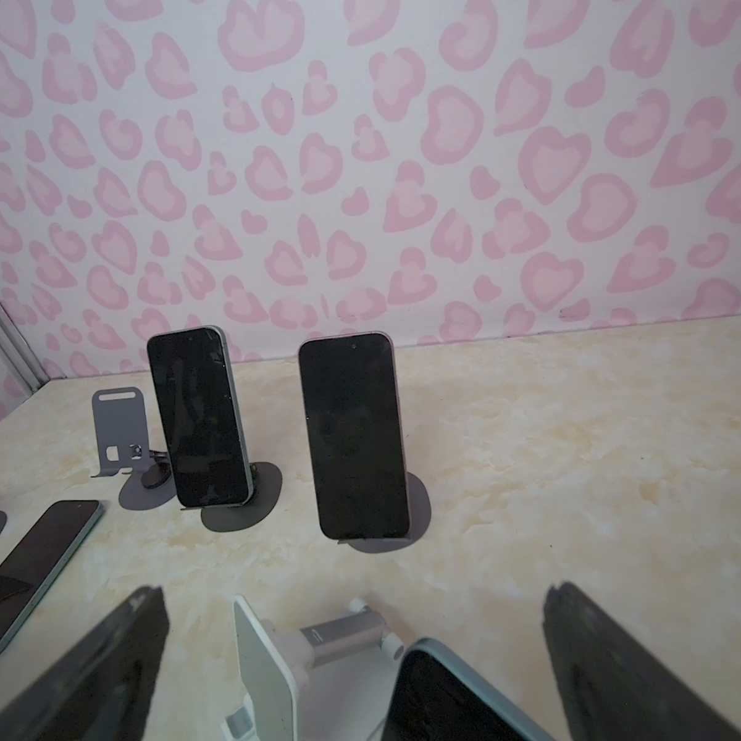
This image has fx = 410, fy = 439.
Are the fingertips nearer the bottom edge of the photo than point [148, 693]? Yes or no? No.
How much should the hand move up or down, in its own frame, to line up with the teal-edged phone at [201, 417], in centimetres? Down by 10.5 cm.
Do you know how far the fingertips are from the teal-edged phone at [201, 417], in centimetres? 29.1 cm.
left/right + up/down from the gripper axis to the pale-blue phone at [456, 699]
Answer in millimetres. Right by 36 mm, down by 65 mm.
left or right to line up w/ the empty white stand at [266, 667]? Left.
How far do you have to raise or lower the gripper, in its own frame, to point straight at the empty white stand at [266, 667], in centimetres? Down by 12.8 cm.
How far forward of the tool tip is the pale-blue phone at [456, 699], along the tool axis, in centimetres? 1.5 cm.
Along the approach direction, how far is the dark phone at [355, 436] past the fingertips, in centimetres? 19.1 cm.
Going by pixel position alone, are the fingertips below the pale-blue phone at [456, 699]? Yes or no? No.
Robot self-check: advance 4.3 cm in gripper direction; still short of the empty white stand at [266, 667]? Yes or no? Yes.
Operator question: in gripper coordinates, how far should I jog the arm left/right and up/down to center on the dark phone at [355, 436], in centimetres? Right by 0.6 cm, down by 8.9 cm.
